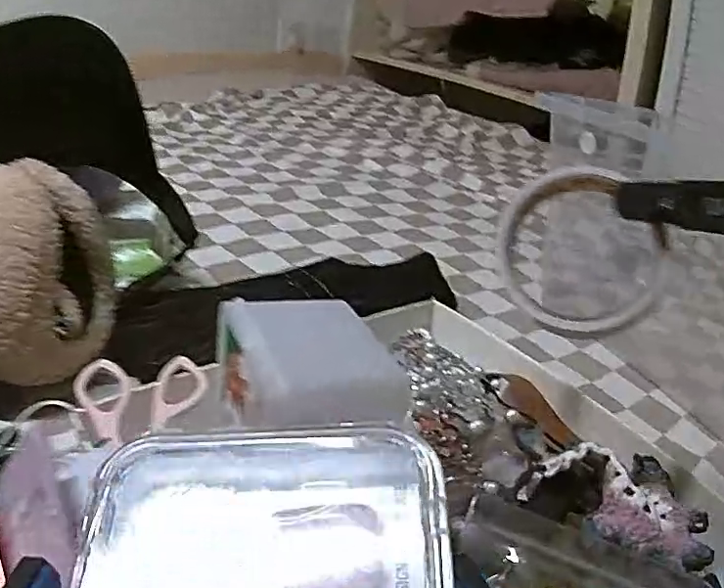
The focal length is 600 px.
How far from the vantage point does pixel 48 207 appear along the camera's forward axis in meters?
0.33

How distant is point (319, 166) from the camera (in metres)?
0.86

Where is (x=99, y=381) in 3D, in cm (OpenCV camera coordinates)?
(-14.5, 4.6, 30.9)

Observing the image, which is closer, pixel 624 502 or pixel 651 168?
pixel 624 502

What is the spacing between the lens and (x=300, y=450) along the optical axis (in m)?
0.12

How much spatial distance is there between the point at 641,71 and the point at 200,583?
117.4cm

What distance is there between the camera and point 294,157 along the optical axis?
2.948 ft

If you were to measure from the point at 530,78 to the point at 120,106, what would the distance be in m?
1.12

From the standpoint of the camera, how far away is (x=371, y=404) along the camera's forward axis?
10.03 inches

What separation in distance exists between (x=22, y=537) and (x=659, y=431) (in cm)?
43.0

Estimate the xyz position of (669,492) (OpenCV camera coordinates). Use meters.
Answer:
(0.177, 0.099, 0.293)

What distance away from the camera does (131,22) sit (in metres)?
1.18

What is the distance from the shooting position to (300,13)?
144.6cm

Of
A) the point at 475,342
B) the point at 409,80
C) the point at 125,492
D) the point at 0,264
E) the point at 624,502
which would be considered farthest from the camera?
the point at 409,80

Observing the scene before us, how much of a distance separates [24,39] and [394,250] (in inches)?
16.30

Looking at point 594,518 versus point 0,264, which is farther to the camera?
point 0,264

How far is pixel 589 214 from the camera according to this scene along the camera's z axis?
1.687ft

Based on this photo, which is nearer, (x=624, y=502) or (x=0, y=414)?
(x=624, y=502)

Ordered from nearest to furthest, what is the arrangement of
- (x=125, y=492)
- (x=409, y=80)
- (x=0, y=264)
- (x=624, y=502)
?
(x=125, y=492) < (x=624, y=502) < (x=0, y=264) < (x=409, y=80)

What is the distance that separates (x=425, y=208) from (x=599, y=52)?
0.79 meters

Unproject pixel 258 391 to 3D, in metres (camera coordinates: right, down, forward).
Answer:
(-0.043, 0.041, 0.249)

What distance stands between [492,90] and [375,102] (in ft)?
0.89

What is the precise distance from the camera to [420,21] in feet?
4.49
